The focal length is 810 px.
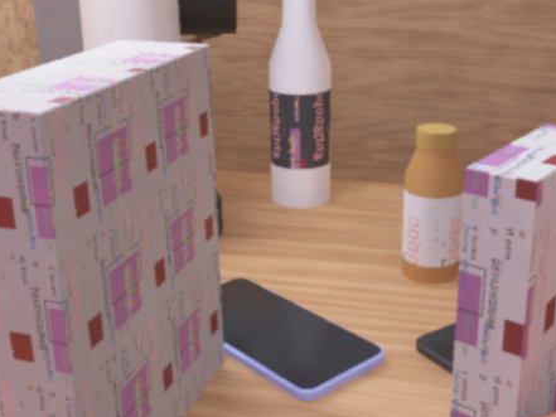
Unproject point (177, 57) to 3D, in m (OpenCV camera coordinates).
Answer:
(-0.054, -0.080, 0.432)

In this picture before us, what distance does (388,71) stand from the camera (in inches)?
40.60

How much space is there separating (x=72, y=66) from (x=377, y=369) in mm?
272

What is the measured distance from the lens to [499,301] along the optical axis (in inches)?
15.19

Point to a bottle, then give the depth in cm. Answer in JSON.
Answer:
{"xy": [299, 98], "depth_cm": 76.9}

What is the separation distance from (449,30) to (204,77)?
0.600 metres

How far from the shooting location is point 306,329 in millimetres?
567

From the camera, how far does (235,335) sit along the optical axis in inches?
22.09

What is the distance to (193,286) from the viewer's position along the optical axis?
48.2cm

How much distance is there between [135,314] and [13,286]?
0.247ft

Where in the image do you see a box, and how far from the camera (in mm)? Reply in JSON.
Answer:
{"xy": [525, 282], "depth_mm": 374}

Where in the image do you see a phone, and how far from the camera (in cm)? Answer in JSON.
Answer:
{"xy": [291, 342], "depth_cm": 55.1}

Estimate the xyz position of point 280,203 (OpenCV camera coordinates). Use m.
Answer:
(0.003, -0.005, 0.816)

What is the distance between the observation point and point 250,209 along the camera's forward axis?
807mm

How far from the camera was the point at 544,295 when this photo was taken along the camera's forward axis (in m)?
0.394

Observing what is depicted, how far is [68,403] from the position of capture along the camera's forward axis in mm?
372
